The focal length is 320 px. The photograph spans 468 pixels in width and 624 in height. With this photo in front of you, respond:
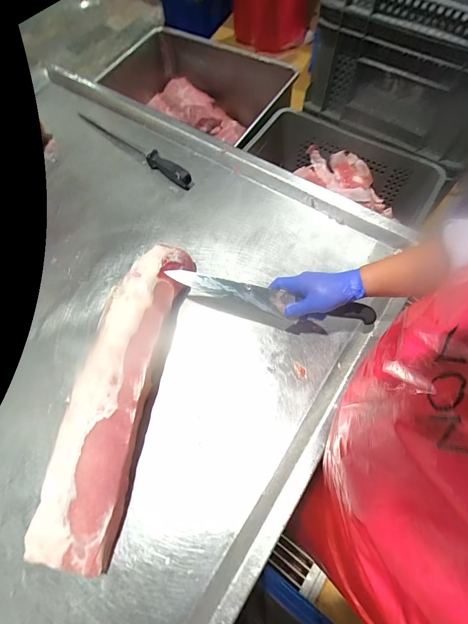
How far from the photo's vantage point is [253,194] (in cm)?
72.1

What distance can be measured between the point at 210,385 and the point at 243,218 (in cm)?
36.5

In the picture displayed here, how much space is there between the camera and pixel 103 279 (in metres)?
0.66

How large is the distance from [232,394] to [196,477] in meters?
0.14

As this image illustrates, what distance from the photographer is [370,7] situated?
0.73m

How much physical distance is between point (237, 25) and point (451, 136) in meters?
1.91

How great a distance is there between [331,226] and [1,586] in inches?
32.97

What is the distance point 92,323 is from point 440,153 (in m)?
0.99

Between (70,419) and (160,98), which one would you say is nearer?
(70,419)

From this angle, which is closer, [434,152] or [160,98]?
[434,152]

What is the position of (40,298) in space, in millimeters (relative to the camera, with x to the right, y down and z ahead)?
(-393, -28, 649)

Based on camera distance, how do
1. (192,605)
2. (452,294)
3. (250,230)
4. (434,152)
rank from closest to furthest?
(452,294) → (192,605) → (250,230) → (434,152)

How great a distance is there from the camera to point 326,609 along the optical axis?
1104mm

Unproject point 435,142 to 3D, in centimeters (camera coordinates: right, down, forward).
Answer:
(54.5, -45.7, 86.4)

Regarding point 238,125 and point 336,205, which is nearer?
point 336,205

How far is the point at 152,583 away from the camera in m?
0.47

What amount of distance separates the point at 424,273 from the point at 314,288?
150 millimetres

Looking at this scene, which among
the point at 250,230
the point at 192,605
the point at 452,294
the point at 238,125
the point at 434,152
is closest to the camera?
the point at 452,294

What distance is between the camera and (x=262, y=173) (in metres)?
0.73

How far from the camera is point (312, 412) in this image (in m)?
0.54

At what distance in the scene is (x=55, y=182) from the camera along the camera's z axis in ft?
2.52

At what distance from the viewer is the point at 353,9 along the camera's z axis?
0.74m

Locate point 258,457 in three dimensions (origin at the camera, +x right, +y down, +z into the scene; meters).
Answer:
(0.040, 0.241, 0.530)
